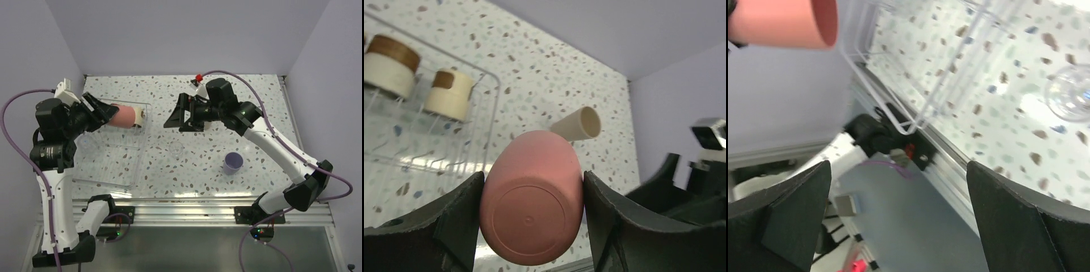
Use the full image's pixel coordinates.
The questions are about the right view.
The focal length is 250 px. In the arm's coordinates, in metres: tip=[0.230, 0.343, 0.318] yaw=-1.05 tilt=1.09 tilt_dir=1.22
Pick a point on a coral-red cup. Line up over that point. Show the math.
Coral-red cup: pixel (777, 15)
Going straight down, the gripper lands at: (1069, 132)
Error right in the image ≈ -0.101 m
Error up in the image ≈ 0.107 m
Image right, in the arm's axes = (cos(yaw), sin(yaw)) = (cos(-1.05), sin(-1.05)) = (0.498, -0.867)
Image up, in the arm's axes = (-sin(yaw), cos(yaw)) = (0.867, 0.498)
Move = error right × image right + error up × image up = -0.101 × (0.498, -0.867) + 0.107 × (0.867, 0.498) = (0.042, 0.141) m
Goal = tip + move = (0.230, 0.343) + (0.042, 0.141) = (0.272, 0.484) m
Length of the move = √(0.042² + 0.141²) = 0.147 m
Lined up to begin with (within 0.02 m)? 0.147 ≥ 0.02, so no
